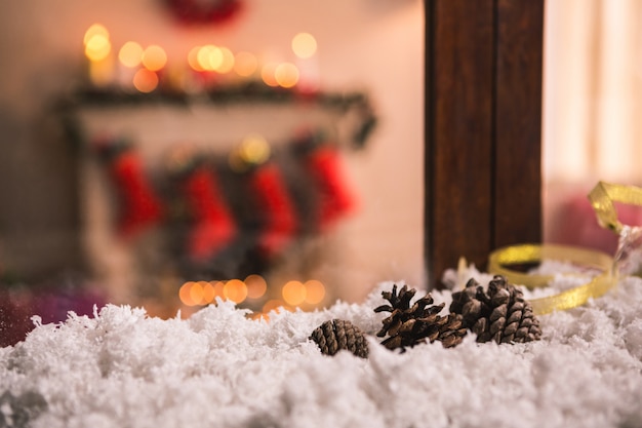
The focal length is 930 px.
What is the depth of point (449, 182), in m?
1.472
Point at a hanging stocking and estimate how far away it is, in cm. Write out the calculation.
Location: (132, 191)
Endpoints: (119, 146), (143, 229)
Size in pixels = √((143 - 119)² + (229 - 146)²) = 86 px
Physical size ≈ 38.3 cm
Distance from the camera = focal length × physical size / size in pixels = 930 × 38.3 / 86 = 414.2 cm
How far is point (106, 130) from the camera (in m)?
4.154
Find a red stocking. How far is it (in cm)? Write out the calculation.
Location: (207, 215)
Endpoints: (201, 167), (212, 255)
Size in pixels = √((212 - 201)² + (255 - 167)²) = 89 px
Physical size ≈ 39.7 cm
Distance from the camera = focal length × physical size / size in pixels = 930 × 39.7 / 89 = 414.8 cm
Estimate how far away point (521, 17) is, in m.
1.483
